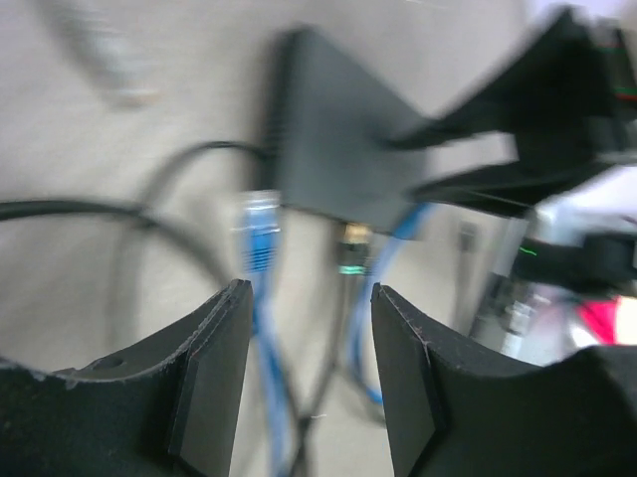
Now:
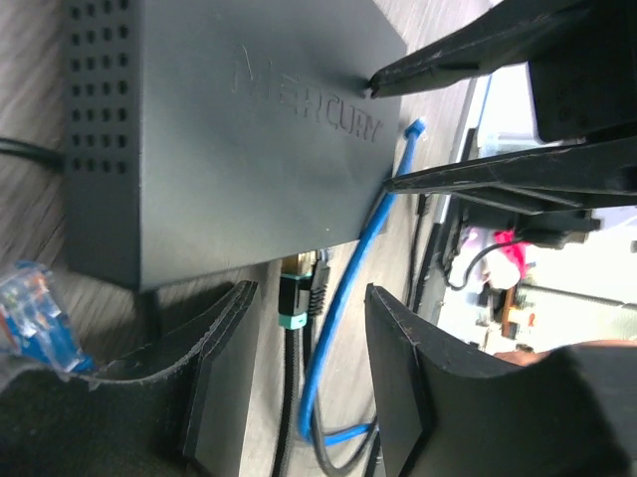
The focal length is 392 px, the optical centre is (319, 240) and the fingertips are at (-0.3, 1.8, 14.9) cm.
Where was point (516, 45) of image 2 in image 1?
[483, 119]
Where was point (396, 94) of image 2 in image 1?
[416, 149]
